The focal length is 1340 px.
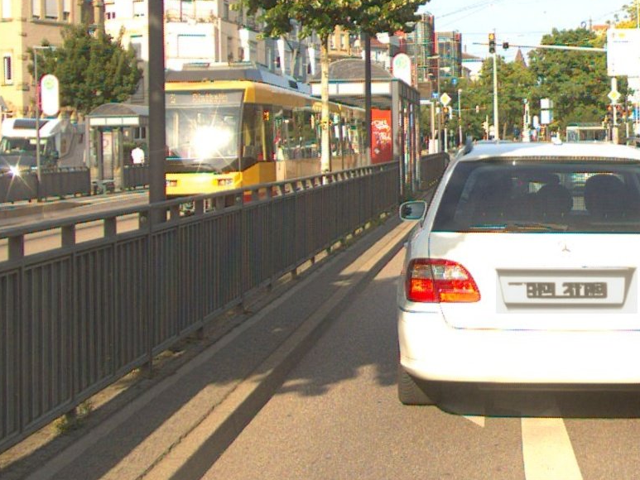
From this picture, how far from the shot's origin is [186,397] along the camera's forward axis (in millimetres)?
7505

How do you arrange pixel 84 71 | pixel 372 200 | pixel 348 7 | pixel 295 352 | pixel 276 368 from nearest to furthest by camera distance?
pixel 276 368, pixel 295 352, pixel 348 7, pixel 372 200, pixel 84 71

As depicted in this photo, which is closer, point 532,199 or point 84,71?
point 532,199

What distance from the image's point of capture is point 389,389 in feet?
27.5

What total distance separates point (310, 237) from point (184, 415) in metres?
7.87

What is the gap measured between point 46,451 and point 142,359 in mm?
1542

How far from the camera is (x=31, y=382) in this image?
19.7ft

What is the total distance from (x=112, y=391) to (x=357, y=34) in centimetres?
1258

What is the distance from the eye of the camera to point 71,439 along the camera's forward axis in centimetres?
651

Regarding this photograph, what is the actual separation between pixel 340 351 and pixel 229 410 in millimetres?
2791

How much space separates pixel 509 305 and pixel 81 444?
2072 mm

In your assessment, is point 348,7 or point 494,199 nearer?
point 494,199

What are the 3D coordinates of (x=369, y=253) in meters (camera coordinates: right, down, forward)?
(0.62, 0.17, 16.72)

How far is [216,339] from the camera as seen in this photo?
947cm

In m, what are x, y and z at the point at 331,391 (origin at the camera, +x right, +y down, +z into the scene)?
(0.08, 0.88, 8.32)

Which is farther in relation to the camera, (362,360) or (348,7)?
(348,7)

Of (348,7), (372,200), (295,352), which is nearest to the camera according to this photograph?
(295,352)

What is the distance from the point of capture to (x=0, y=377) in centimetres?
564

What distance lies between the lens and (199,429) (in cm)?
670

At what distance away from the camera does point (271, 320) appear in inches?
420

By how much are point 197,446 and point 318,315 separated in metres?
4.56

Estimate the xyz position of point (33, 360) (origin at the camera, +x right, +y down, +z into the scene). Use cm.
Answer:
(-122, 49, 608)

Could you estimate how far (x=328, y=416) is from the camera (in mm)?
7617
